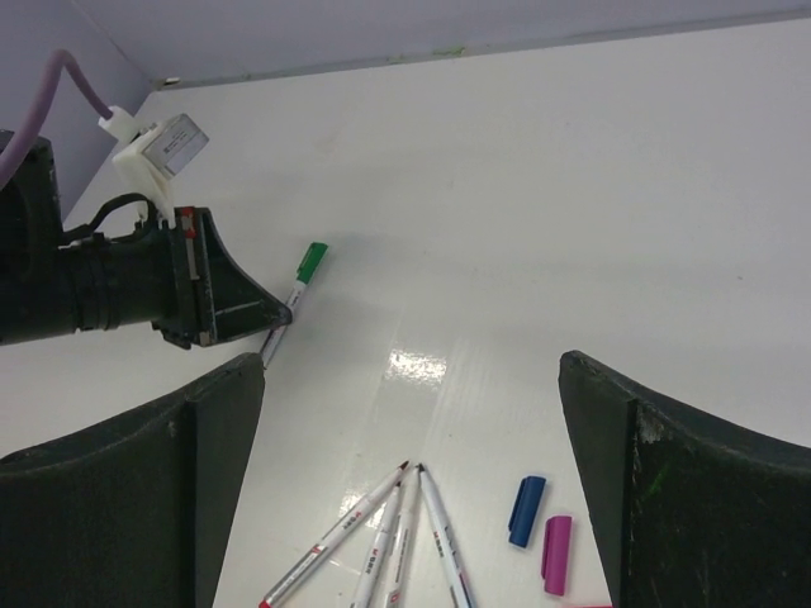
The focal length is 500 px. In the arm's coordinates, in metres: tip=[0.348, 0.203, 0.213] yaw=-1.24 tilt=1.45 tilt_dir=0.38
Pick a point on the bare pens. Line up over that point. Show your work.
Bare pens: pixel (402, 532)
Spot straight below the gripper: (524, 489)
Error right in the image: about -0.079 m
Error up in the image: about -0.020 m
Image right, in the arm's axes = (cos(yaw), sin(yaw)) = (cos(-1.24), sin(-1.24)) = (0.325, -0.946)
Image up, in the arm's axes = (-sin(yaw), cos(yaw)) = (0.946, 0.325)
Move = error right * image right + error up * image up = -0.079 * (0.325, -0.946) + (-0.020) * (0.946, 0.325) = (-0.045, 0.068) m
New position = tip + move = (0.348, 0.203) + (-0.045, 0.068) = (0.303, 0.271) m
Length of the move = sqrt((-0.045)^2 + 0.068^2) = 0.082 m
Lined up before moving (within 0.02 m)? 0.082 >= 0.02, so no
